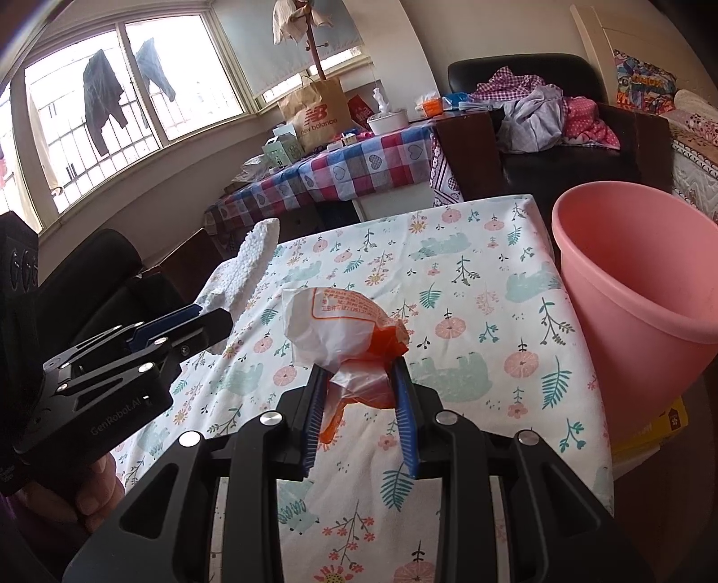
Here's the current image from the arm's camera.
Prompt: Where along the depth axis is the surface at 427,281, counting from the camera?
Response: Maybe 24.6 centimeters.

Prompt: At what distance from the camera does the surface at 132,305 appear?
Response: Its depth is about 75.5 centimeters.

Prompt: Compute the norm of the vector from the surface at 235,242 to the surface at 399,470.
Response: Best guess: 156.8 centimeters.

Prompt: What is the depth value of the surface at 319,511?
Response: I'd say 12.0 centimeters.

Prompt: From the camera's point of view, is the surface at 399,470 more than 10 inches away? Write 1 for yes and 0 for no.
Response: 0

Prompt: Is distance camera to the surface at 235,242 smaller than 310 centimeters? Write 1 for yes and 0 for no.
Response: 1

